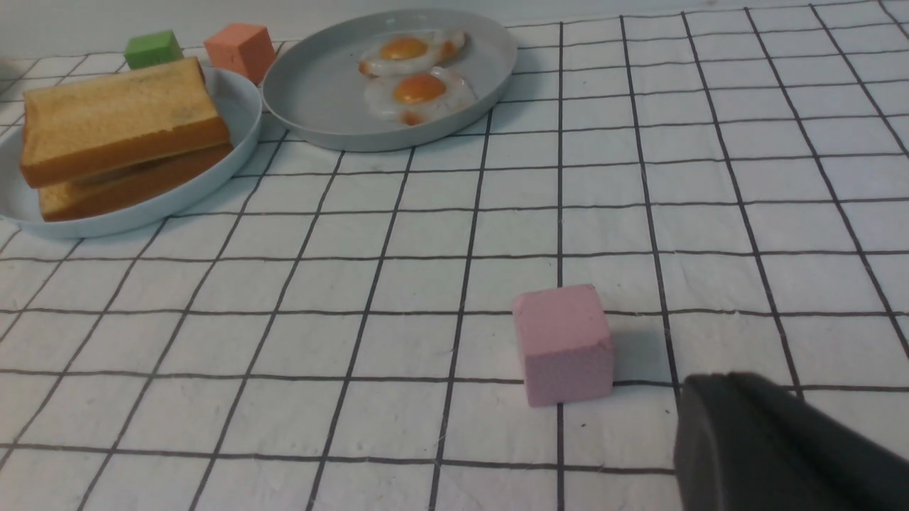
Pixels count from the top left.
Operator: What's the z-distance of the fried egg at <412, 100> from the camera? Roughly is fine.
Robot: About 45 centimetres.
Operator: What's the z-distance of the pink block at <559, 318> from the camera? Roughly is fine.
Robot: About 26 centimetres.
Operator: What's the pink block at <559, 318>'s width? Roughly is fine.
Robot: About 3 centimetres.
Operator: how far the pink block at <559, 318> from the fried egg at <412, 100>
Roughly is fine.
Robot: About 25 centimetres.
